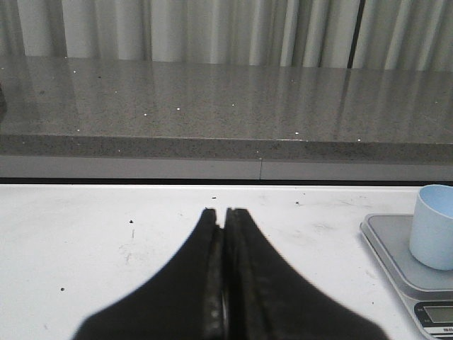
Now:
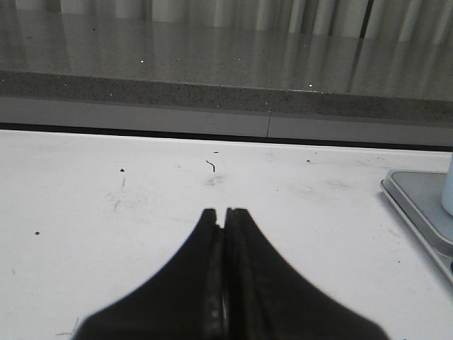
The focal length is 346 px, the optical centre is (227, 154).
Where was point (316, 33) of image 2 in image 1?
[306, 65]
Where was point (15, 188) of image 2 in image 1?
[39, 245]
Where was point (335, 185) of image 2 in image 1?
[321, 227]
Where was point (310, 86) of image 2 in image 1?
[296, 133]
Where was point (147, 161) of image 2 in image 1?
[153, 211]
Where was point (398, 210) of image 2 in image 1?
[374, 253]
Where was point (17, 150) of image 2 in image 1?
[38, 206]
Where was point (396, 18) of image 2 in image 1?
[380, 49]
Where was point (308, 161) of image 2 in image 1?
[297, 202]
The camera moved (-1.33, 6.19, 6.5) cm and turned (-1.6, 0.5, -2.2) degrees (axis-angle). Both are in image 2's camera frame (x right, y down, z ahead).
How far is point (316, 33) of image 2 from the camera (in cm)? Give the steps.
In image 1: (306, 65)
Lens distortion: small
Corrected for the turn = (306, 65) rotated by (1.6, -0.5, 2.2) degrees = (307, 58)
Shift in y = 58 − 33 = 25 px
Pixels from centre = 58 − 154 = -96 px
Depth = (focal length × move down − pixels from centre × move ahead) ÷ shift = (346 × 6.19 − (-96) × 6.5) ÷ 25 = (2141.74 − (-624)) ÷ 25 = 2765.74 ÷ 25 = 110.6 cm
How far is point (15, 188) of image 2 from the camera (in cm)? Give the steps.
In image 1: (39, 245)
Lens distortion: small
Corrected for the turn = (39, 245) rotated by (1.6, -0.5, 2.2) degrees = (33, 228)
Shift in y = 228 − 188 = 40 px
Pixels from centre = 228 − 154 = 74 px
Depth = (focal length × move down − pixels from centre × move ahead) ÷ shift = (346 × 6.19 − 74 × 6.5) ÷ 40 = (2141.74 − 481) ÷ 40 = 1660.74 ÷ 40 = 41.5 cm
